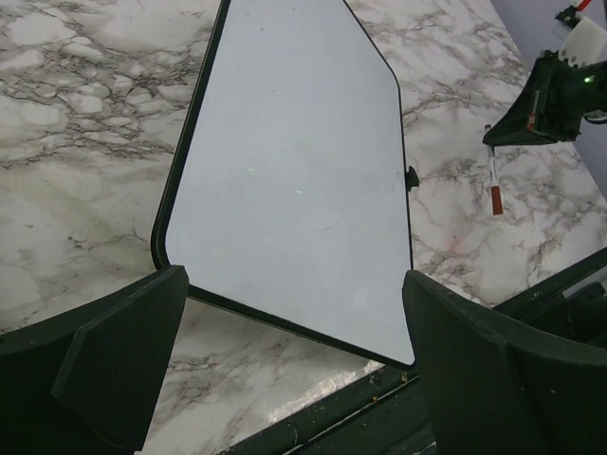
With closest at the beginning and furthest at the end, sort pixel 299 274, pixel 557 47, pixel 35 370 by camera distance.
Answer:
pixel 35 370 < pixel 299 274 < pixel 557 47

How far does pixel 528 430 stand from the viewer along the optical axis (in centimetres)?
6.4

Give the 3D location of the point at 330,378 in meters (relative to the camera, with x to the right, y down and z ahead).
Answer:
(0.025, 0.150, 0.380)

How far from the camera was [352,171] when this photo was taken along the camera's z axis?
0.36 meters

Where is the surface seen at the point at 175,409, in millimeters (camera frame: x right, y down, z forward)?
(-112, 153, 317)

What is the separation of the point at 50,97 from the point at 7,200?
0.12 m

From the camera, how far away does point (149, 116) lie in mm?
400

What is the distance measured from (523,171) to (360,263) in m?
0.46

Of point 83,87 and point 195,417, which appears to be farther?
point 83,87

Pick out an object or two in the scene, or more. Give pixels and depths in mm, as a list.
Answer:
- marker (495, 185): 535 mm
- whiteboard (293, 161): 283 mm

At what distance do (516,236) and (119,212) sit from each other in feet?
1.78

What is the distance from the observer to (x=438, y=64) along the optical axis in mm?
640

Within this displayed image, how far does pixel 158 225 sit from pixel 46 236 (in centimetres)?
21.3

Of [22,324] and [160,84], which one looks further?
[160,84]

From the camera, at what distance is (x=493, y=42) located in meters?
0.74

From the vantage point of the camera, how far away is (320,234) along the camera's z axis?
28.7 cm

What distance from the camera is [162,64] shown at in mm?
428

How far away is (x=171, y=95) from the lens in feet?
1.38
